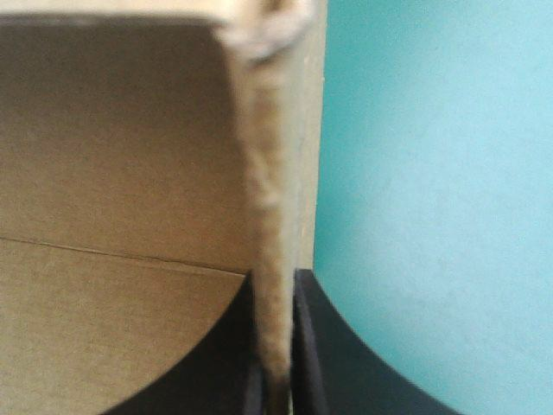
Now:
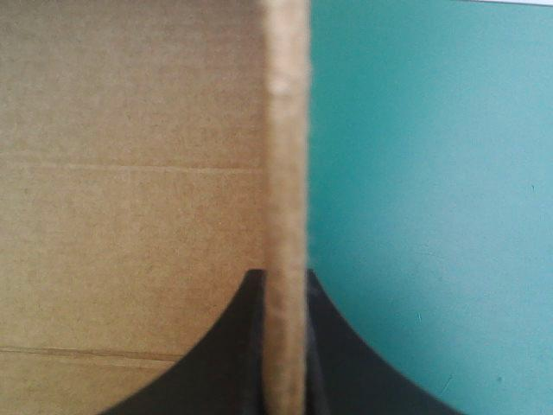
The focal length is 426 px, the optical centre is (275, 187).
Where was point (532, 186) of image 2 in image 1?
out of view
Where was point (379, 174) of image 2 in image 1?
[493, 43]
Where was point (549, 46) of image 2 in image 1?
out of view
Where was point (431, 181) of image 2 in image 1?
out of view
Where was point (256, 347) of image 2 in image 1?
on the gripper
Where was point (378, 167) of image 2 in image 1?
[490, 31]
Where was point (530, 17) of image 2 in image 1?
out of view
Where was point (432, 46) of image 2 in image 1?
out of view
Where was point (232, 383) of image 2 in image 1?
on the gripper
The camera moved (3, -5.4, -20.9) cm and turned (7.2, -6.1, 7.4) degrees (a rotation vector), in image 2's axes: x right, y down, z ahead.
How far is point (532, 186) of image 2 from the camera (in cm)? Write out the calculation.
Match in image 1: out of view, so can't triangulate
Estimated depth ~ 39.2 cm
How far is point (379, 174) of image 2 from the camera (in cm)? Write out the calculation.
Match in image 1: (493, 43)
Lens distortion: small
With the camera's turn undone = (493, 43) rotated by (-7.2, 6.1, -7.4) degrees = (526, 64)
Shift in x = 526 - 379 = 147 px
Pixels from centre = 526 - 275 = 251 px
Depth = (focal length * move right - pixels from centre * move ahead) / shift = (426 * 3 - 251 * (-20.9)) / 147 = (1278 - (-5245.9)) / 147 = 6523.9 / 147 = 44.4 cm
